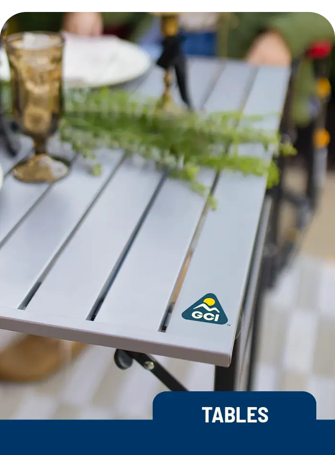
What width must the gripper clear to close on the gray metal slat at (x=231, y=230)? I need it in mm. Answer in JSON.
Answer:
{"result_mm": 57}
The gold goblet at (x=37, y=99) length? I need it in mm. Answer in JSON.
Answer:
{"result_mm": 181}
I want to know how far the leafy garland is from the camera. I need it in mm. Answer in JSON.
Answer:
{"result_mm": 1058}
